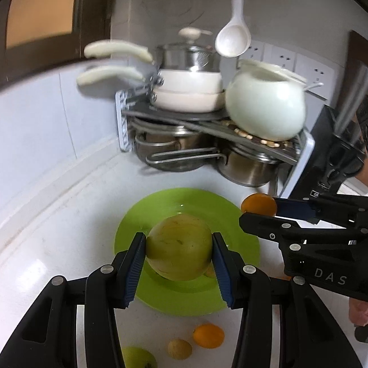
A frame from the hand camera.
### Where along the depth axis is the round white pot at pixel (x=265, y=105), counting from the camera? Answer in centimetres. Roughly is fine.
approximately 22 cm

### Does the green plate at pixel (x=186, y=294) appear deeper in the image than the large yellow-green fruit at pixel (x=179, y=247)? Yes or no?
yes

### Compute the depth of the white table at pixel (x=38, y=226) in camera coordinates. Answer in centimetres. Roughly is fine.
approximately 24 cm

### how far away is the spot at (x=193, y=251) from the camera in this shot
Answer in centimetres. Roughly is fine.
approximately 10 cm

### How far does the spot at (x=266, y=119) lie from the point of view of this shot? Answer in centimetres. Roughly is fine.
approximately 24 cm

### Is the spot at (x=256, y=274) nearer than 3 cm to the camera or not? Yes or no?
no

